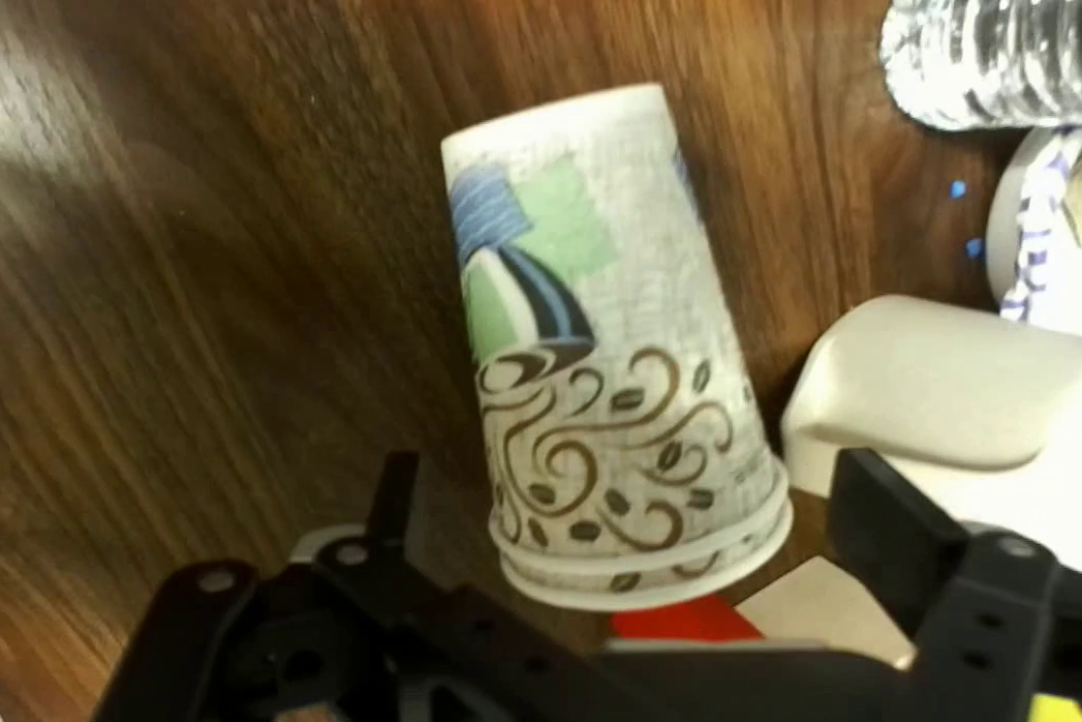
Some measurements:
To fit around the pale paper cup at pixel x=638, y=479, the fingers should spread 2.5 inches.
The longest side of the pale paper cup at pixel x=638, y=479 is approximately 4.5 inches.
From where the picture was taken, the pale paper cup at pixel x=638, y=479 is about 6.8 inches away.
